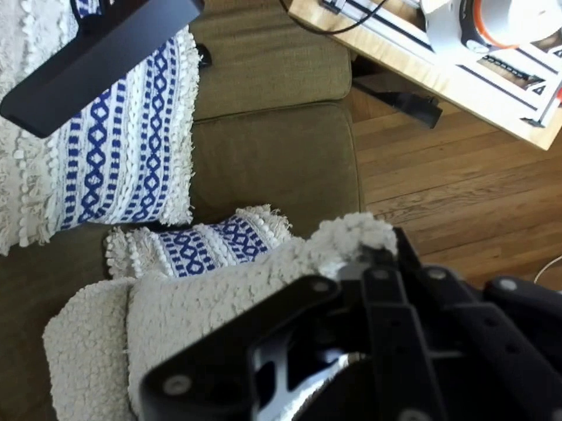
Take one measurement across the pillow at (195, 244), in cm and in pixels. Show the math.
True span ~ 41.7 cm
Edges: (107, 259), (289, 230)
Span in the image = sqrt((289 - 107)**2 + (259 - 230)**2) = 184 px
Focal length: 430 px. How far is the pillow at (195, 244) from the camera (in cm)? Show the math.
Distance from the camera = focal length * true span / span in the image = 430 * 41.7 / 184 = 97.5 cm
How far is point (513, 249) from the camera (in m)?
1.814
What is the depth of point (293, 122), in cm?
109.5
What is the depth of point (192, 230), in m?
1.026
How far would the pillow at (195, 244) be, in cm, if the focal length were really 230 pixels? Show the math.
Distance from the camera = focal length * true span / span in the image = 230 * 41.7 / 184 = 52.1 cm
